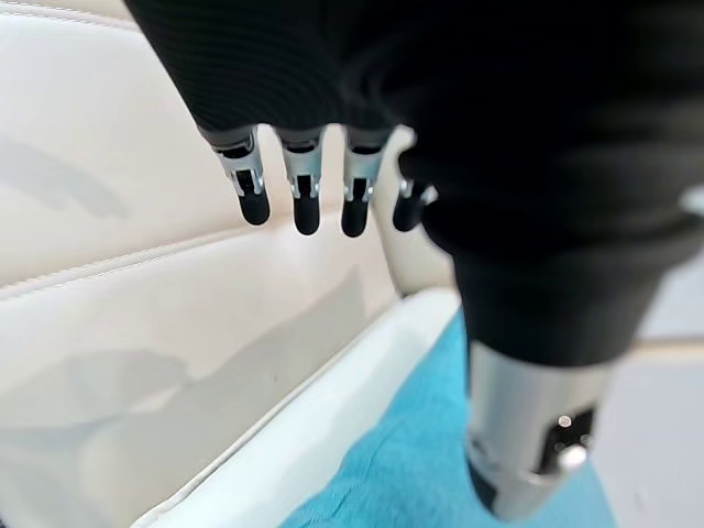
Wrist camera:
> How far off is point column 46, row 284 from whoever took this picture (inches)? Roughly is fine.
about 10 in
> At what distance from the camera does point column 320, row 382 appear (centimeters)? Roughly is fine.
about 39 cm
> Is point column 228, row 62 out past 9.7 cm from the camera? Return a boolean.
false
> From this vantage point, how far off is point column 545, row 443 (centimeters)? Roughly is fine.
about 8 cm
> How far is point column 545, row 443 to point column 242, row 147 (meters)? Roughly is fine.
about 0.13 m
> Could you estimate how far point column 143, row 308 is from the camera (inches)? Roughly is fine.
about 12 in
